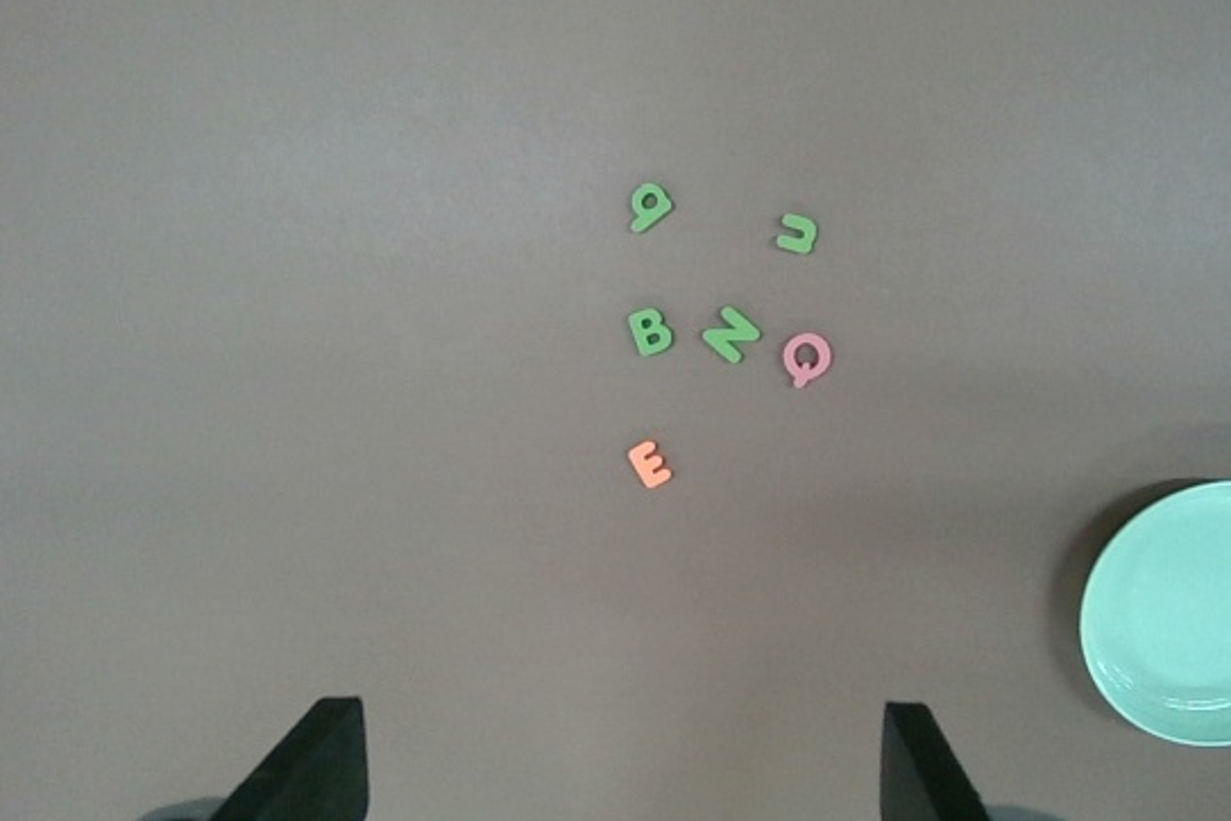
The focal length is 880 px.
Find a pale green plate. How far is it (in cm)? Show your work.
Pixel: (1227, 602)
Opposite edges: (1226, 481), (1226, 745)
Apparent size = 745 - 481 = 264 px
Actual size ≈ 19.6 cm
Distance = focal length · actual size / apparent size = 880 · 19.6 / 264 = 65.3 cm
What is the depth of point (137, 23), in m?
0.610
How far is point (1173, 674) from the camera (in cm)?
64.7
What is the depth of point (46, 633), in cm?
69.6
